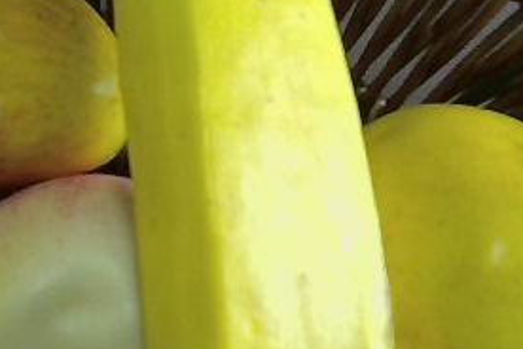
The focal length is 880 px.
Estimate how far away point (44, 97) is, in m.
0.17
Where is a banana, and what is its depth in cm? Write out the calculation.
Location: (266, 315)
Edges: (139, 250), (381, 257)
Apparent size = √((381 − 139)² + (257 − 250)²) = 242 px
Actual size ≈ 3.7 cm
Depth = focal length × actual size / apparent size = 880 × 3.7 / 242 = 13.5 cm
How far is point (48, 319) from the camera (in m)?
0.15
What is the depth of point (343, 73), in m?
0.14
